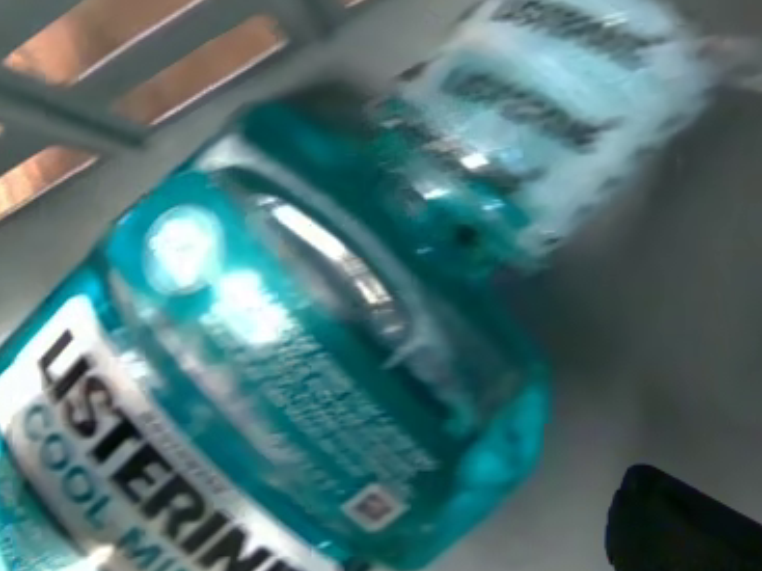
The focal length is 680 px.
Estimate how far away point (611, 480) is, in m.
0.116
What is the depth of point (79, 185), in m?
0.129
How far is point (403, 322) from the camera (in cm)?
9.0
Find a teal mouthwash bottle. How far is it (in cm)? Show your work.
Pixel: (243, 428)
Edges: (169, 178), (492, 510)
Size in pixels = √((492 − 169)² + (510 − 178)²) = 463 px
True size ≈ 6.6 cm
Depth = focal length × true size ÷ size in pixels = 680 × 6.6 ÷ 463 = 9.7 cm
